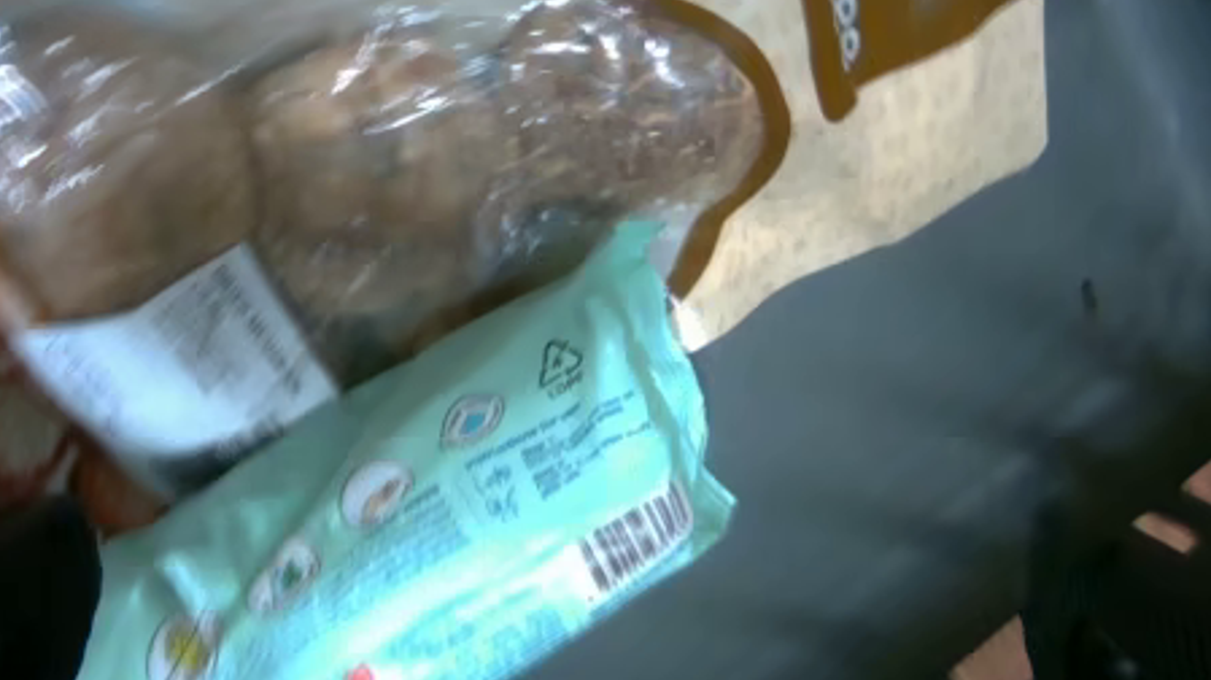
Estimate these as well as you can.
Input: Imagine wiping the image blank with a sideways stroke beginning at the right border. Does the teal pouch vanish ahead of the centre point?
Output: no
Input: A crop window starts centred on the image; to bring it closer to the teal pouch, should it slide left or right?
Output: left
